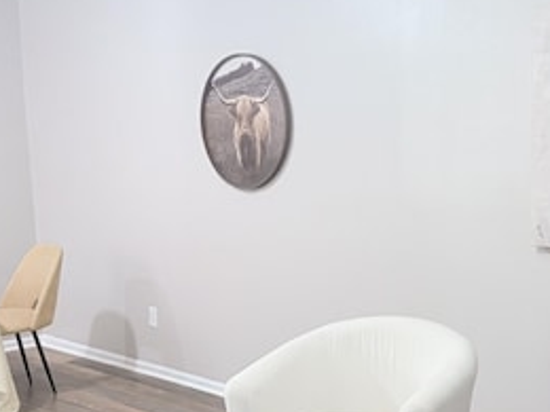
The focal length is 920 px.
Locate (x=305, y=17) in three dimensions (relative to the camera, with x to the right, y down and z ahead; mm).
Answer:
(150, -881, 4413)

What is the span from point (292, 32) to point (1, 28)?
267 cm

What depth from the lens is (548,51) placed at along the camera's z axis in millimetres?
3362

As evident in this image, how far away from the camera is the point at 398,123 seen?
13.1 feet

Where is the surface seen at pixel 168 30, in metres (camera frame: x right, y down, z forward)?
(-0.58, -0.96, 5.23)

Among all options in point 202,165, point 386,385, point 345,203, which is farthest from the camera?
point 202,165

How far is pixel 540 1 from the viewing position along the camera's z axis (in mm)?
3434

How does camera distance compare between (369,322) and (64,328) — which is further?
(64,328)

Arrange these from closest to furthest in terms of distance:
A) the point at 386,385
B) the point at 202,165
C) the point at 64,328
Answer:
the point at 386,385
the point at 202,165
the point at 64,328

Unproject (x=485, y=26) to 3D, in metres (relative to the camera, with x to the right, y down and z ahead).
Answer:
(0.83, -0.70, 3.63)

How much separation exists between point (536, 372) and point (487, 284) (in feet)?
1.33

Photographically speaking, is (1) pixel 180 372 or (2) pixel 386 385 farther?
(1) pixel 180 372

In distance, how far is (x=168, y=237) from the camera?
17.7 feet

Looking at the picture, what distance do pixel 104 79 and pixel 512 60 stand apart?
2950 mm

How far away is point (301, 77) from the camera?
447cm

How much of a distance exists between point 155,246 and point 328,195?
151 cm

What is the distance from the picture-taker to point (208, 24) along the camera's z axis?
4970 millimetres

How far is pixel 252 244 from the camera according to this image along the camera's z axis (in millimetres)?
4818

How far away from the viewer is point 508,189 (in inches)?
140

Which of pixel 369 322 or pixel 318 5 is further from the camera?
pixel 318 5

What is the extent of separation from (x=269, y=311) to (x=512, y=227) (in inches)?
63.1

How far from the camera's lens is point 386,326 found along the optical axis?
11.0ft

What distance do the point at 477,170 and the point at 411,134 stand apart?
1.26 ft
